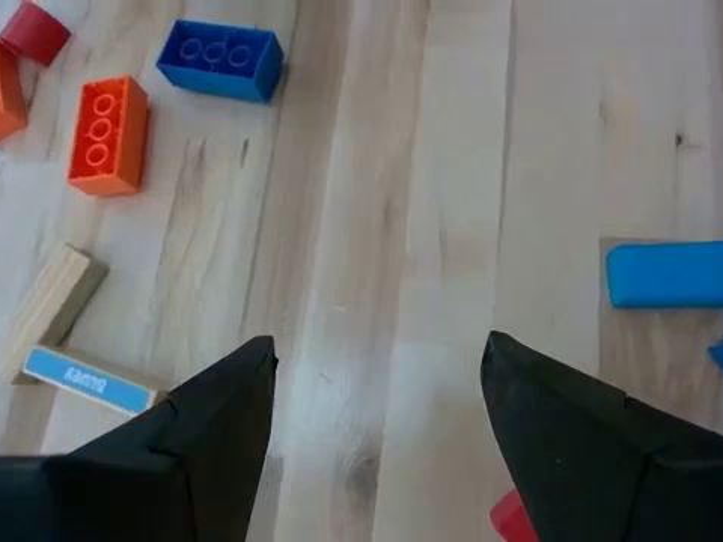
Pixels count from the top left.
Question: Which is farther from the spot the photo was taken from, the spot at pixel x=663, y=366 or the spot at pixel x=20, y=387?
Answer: spot at pixel x=20, y=387

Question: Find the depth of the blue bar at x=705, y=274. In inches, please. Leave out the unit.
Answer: 7.9

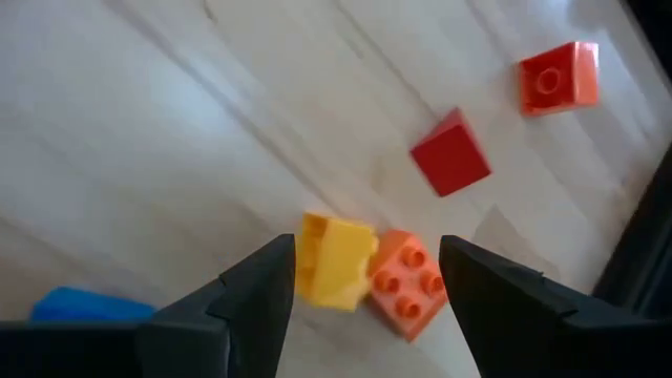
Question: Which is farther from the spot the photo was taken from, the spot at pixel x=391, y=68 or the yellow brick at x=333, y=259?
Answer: spot at pixel x=391, y=68

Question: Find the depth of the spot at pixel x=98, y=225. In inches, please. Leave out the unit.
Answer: 4.8

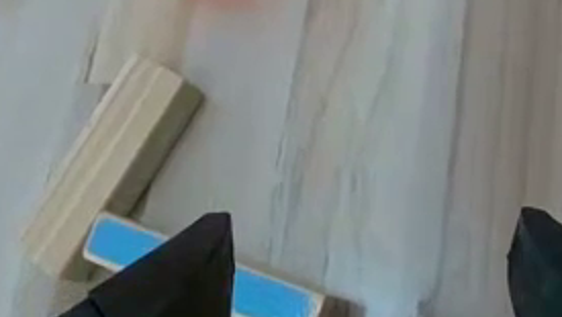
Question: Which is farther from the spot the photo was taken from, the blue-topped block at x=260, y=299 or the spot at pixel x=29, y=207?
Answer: spot at pixel x=29, y=207

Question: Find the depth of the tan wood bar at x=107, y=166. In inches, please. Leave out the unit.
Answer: 8.5

